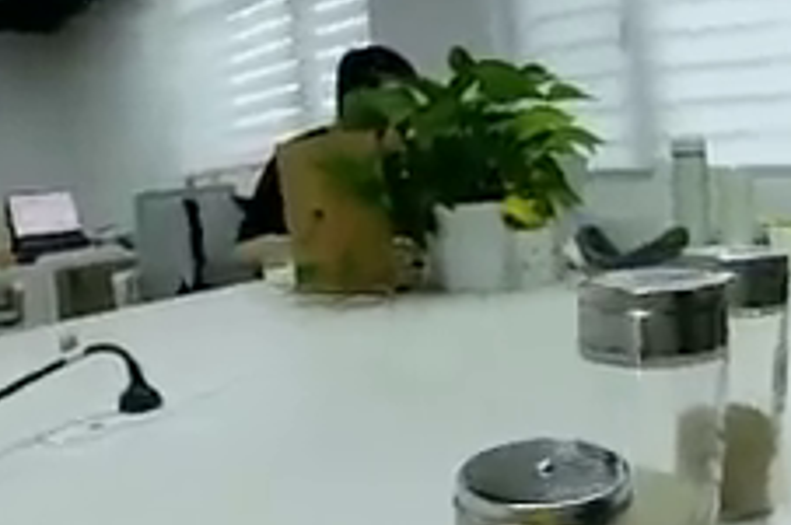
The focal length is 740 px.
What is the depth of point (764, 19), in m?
1.955
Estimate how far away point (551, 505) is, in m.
0.155
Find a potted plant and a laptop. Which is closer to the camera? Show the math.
Potted plant: pixel (488, 145), depth ≈ 99.2 cm
Laptop: pixel (43, 218), depth ≈ 321.3 cm
Depths: 99.2 < 321.3
Closer: potted plant
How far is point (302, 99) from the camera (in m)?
3.513
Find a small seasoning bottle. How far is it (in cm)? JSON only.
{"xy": [649, 323], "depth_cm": 22.1}
